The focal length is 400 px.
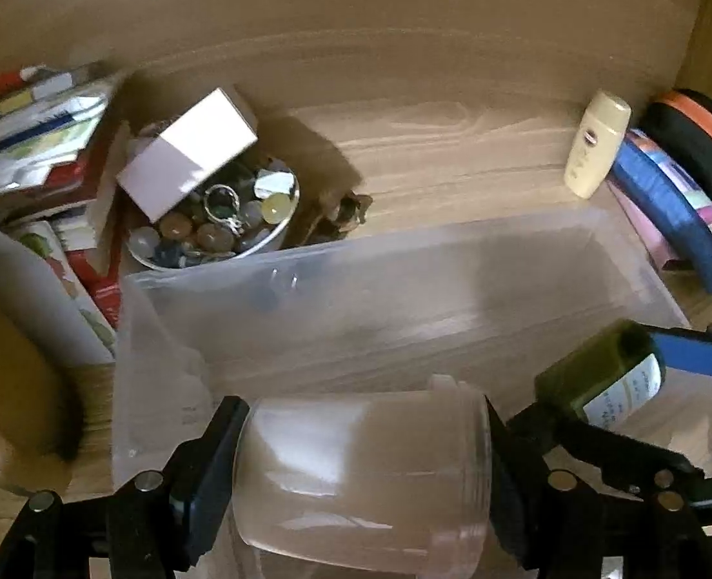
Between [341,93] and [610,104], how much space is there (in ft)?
0.710

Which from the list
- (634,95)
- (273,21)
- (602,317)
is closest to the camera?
(273,21)

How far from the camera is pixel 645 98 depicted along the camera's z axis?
11.67 inches

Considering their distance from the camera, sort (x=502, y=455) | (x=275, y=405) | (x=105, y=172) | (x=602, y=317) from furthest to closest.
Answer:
(x=602, y=317)
(x=105, y=172)
(x=275, y=405)
(x=502, y=455)

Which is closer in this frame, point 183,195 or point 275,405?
point 275,405

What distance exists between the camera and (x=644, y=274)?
0.172m

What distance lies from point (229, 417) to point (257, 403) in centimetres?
1.2

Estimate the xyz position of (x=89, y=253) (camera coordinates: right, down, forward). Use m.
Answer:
(-0.127, -0.018, 0.159)

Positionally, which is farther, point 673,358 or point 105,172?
point 105,172

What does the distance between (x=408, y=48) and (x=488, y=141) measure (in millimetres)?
116

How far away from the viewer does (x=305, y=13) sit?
0.646 ft

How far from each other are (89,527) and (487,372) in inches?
8.03

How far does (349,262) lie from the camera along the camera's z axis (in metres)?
0.175

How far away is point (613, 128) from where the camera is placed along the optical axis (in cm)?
25.8

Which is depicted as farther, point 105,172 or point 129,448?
point 105,172

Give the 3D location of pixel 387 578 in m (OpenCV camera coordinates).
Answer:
(0.014, 0.131, 0.145)

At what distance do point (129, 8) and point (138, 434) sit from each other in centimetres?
22.2

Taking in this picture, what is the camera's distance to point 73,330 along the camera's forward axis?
0.183 metres

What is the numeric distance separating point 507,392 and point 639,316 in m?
0.089

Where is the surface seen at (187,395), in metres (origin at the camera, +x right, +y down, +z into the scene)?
(-0.085, 0.053, 0.182)

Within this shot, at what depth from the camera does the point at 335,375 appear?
211 millimetres

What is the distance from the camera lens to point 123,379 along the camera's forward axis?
0.123 metres

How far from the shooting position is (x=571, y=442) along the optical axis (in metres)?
0.126
